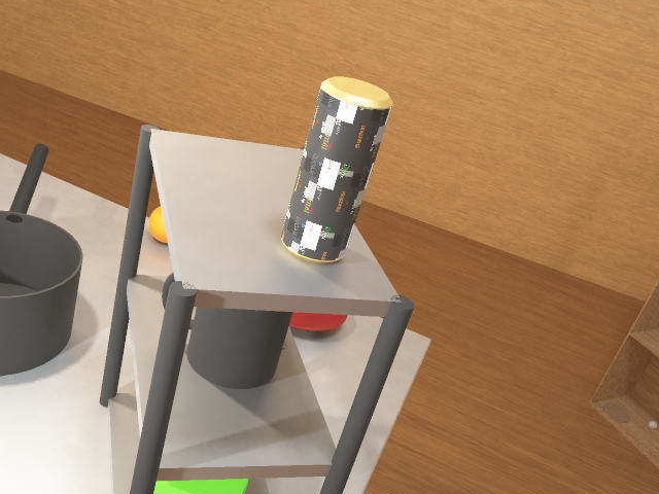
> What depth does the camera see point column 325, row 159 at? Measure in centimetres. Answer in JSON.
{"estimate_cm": 52.3}
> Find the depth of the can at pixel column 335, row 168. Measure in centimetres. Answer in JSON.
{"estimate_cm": 52.4}
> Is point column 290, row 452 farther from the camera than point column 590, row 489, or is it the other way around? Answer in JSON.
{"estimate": "point column 590, row 489"}
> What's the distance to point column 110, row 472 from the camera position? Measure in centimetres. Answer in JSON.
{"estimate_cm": 78.1}
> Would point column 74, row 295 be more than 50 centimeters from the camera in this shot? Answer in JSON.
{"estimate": true}
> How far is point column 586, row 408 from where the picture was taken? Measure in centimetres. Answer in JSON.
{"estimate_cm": 251.1}
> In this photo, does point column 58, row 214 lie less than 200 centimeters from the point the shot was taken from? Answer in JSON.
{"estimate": true}
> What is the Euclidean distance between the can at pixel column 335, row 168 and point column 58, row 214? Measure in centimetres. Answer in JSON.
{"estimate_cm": 82.2}
